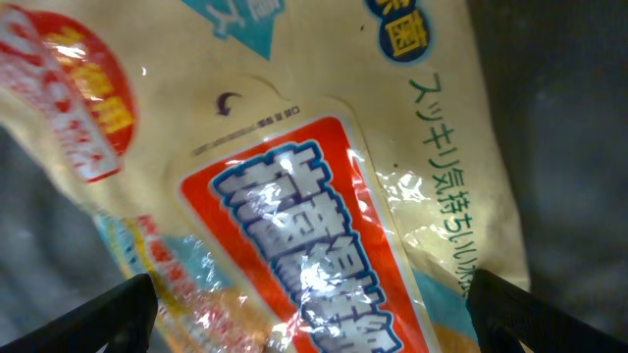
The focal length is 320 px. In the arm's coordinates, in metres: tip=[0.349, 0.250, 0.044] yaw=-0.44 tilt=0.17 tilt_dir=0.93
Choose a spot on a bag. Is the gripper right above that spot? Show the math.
Bag: at (260, 132)
Going straight down, the gripper lands at: (311, 289)
Gap right in the picture ≈ -0.013 m
Gap up in the picture ≈ 0.047 m
Picture right, in the arm's axes = (cos(yaw), sin(yaw)) = (cos(-0.44), sin(-0.44)) = (0.905, -0.426)
Picture up, in the arm's axes = (-sin(yaw), cos(yaw)) = (0.426, 0.905)
Move = gap right × picture right + gap up × picture up = -0.013 × (0.905, -0.426) + 0.047 × (0.426, 0.905) = (0.008, 0.048) m
Target = tip + move = (0.349, 0.250) + (0.008, 0.048) = (0.357, 0.298) m
Distance to move = √(0.008² + 0.048²) = 0.049 m
Lined up (within 0.02 m)? 0.049 ≥ 0.02, so no
